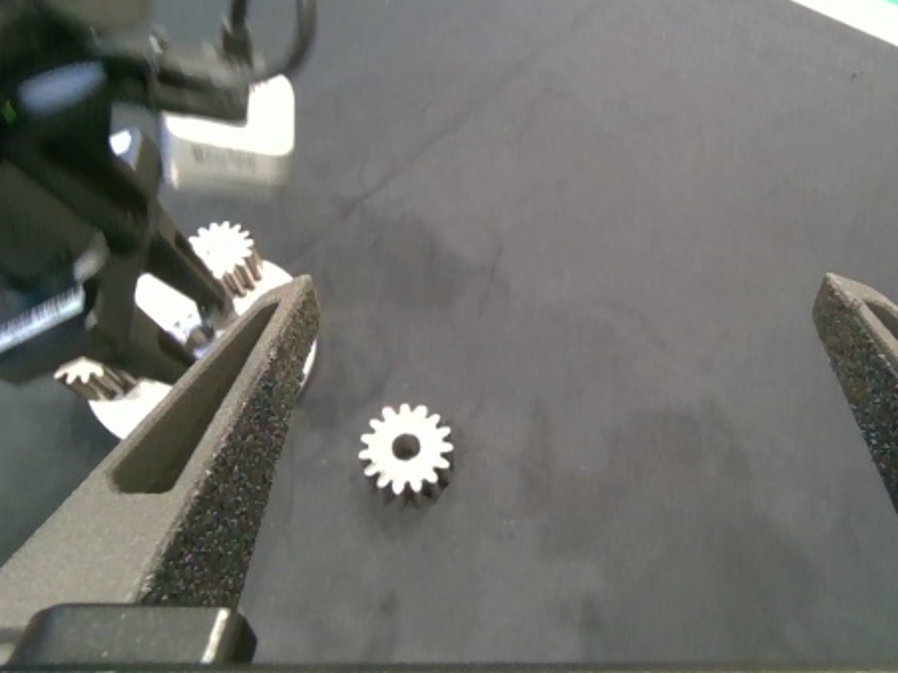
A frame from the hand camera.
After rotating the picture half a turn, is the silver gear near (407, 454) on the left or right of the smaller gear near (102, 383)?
Left.

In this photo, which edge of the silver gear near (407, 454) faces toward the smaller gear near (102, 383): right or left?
Left.

